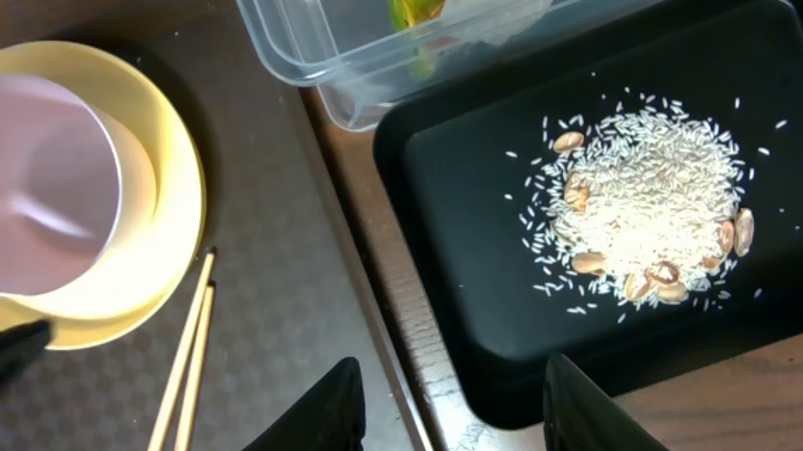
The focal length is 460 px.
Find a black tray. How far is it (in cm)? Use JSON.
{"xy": [781, 42], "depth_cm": 26.7}
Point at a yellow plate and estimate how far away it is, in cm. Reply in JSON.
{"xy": [76, 66], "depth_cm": 27.6}
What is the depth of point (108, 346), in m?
0.297
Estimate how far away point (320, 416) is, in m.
0.069
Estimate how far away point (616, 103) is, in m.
0.273
